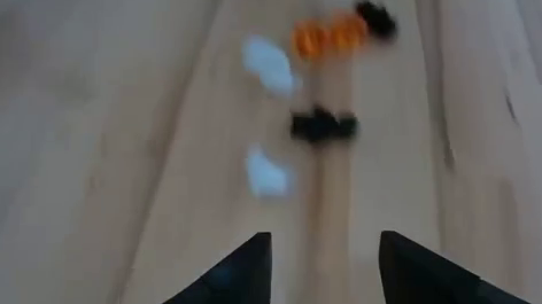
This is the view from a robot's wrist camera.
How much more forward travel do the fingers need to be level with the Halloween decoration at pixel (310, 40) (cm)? 14.6cm ahead.
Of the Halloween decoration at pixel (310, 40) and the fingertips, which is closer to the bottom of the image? The fingertips are nearer the bottom of the image than the Halloween decoration at pixel (310, 40).
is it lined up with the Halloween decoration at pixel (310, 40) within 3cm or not no
